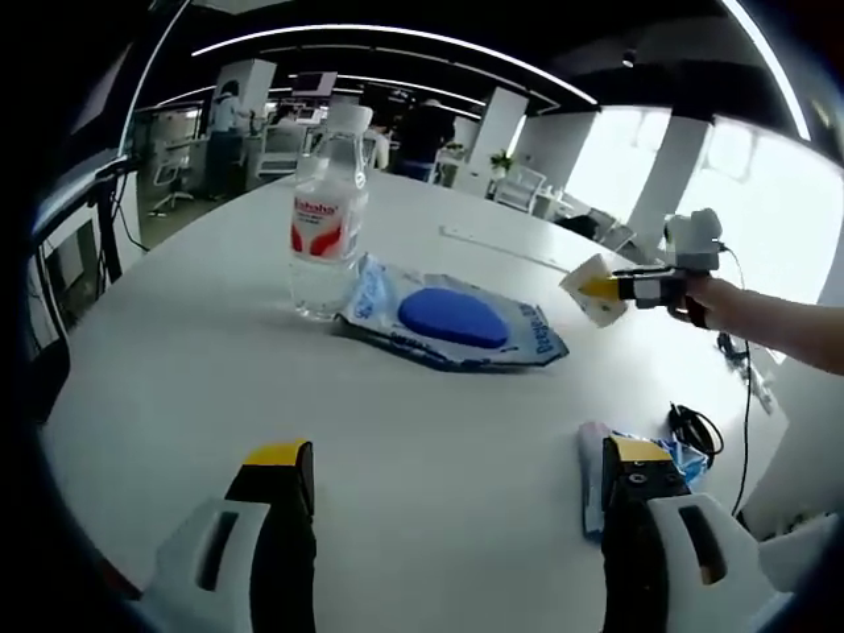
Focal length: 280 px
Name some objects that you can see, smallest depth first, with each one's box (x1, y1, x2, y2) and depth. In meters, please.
1. clear plastic water bottle: [290, 104, 372, 320], 0.163 m
2. blue tissue packet: [339, 255, 568, 371], 0.259 m
3. white office chair: [256, 123, 306, 178], 1.903 m
4. computer monitor: [295, 107, 324, 125], 2.199 m
5. white office chair: [493, 165, 546, 214], 2.994 m
6. green potted plant: [489, 149, 514, 181], 3.167 m

